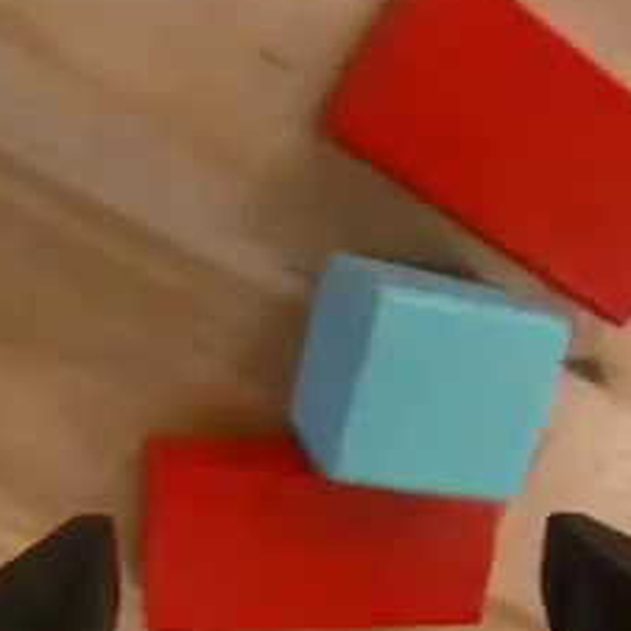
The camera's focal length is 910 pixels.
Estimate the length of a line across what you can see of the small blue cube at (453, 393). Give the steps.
Physical size ≈ 4.1 cm
Edge pixels: (301, 357), (548, 416)
Size in the image = √((548 - 301)² + (416 - 357)²) = 254 px
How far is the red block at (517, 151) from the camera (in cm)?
13.5
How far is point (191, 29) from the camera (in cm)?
13.9
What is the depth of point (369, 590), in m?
0.161
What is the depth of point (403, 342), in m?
0.132
